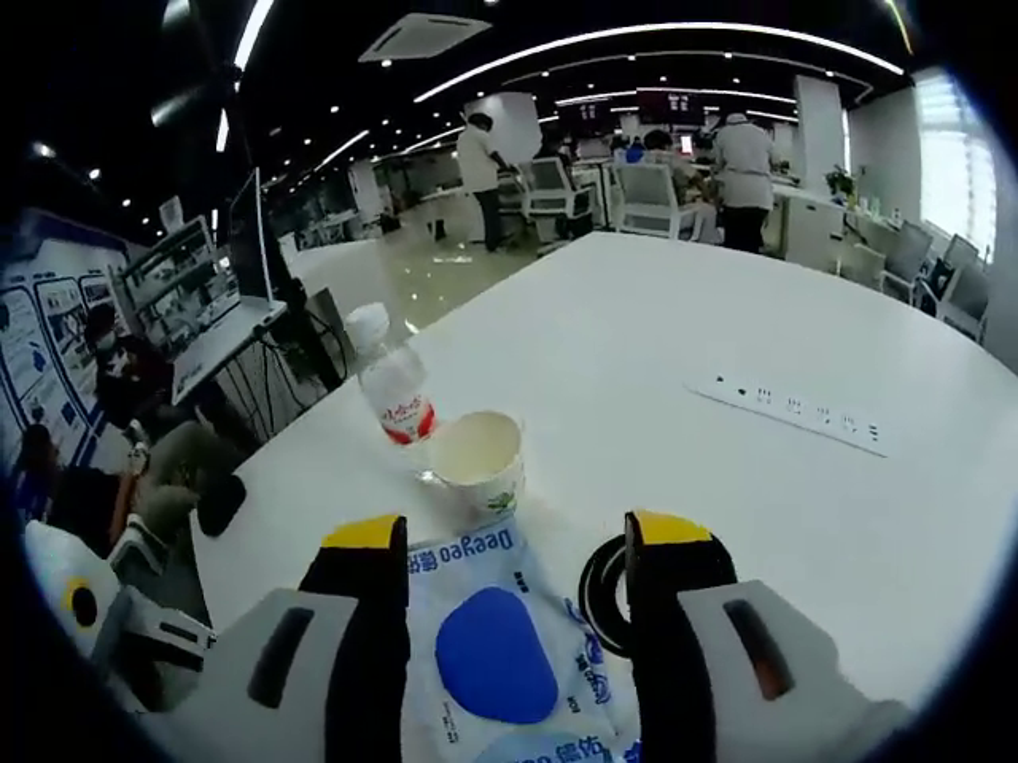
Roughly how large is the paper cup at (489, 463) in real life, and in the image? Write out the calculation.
Real size ≈ 6.5 cm
Edge pixels: (432, 467), (523, 461)
Apparent size = √((523 − 432)² + (467 − 461)²) = 91 px
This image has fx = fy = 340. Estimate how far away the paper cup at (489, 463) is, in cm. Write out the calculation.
Depth = focal length × real size ÷ apparent size = 340 × 6.5 ÷ 91 = 24.3 cm
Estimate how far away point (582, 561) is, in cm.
22.4
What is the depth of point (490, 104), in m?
4.32
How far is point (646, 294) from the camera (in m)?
0.55
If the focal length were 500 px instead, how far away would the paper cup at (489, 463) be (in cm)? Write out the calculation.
Depth = focal length × real size ÷ apparent size = 500 × 6.5 ÷ 91 = 35.7 cm
